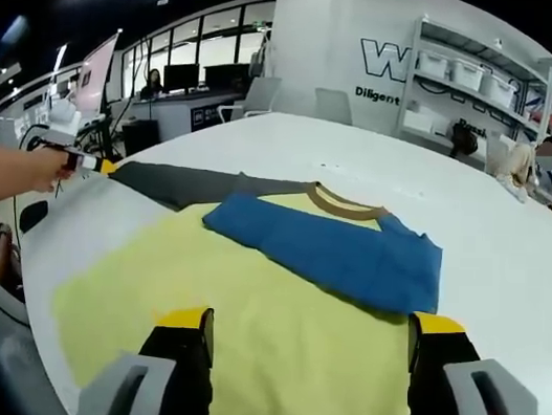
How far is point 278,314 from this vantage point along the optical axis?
17.7 cm

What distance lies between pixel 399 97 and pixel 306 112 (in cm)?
111.3

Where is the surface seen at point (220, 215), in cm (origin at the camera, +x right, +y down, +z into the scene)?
(-7.3, 1.0, 28.6)

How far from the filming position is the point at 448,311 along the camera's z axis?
0.537ft

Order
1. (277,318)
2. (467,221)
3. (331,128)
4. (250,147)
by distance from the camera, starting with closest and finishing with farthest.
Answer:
1. (277,318)
2. (467,221)
3. (250,147)
4. (331,128)

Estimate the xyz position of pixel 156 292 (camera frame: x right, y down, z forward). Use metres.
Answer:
(-0.120, 0.081, 0.183)

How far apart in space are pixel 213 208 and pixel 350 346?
24.3 centimetres

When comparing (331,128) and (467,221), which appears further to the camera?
(331,128)

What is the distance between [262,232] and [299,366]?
0.158 metres

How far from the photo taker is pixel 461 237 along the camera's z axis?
272mm

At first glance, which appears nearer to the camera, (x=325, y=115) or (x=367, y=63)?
(x=325, y=115)

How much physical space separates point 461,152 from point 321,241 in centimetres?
203.6

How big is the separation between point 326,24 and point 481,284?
275.3 cm

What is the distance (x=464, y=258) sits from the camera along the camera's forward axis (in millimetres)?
232

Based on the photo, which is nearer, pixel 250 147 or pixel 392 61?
pixel 250 147

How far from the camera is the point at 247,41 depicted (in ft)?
9.555

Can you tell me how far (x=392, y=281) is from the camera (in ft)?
0.639

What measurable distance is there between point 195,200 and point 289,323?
8.93 inches

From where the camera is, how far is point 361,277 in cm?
20.5

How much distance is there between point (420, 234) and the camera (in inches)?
11.00

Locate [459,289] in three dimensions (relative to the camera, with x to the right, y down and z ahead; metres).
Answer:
(0.219, 0.101, 0.186)

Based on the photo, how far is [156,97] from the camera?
2.121 m

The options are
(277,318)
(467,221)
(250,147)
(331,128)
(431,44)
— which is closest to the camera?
(277,318)
